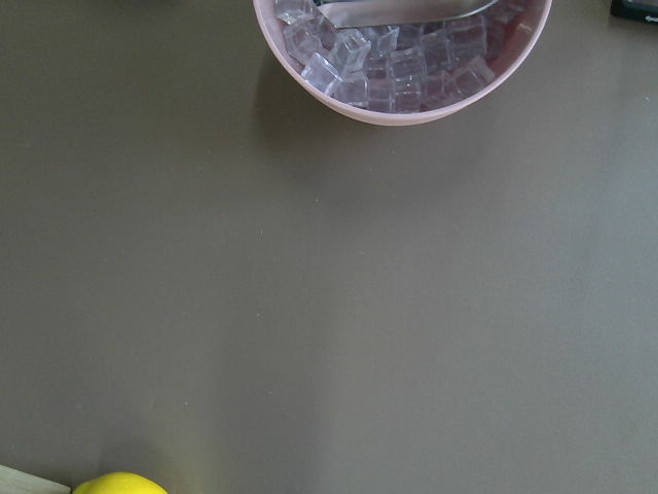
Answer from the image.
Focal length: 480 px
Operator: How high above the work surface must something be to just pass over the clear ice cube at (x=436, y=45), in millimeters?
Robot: about 58 mm
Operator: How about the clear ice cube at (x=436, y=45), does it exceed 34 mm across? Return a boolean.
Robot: false
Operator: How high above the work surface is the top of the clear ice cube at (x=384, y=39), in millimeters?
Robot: about 61 mm
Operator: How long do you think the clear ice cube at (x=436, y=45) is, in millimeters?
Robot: about 29 mm
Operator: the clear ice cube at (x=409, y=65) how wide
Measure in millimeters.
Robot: about 27 mm
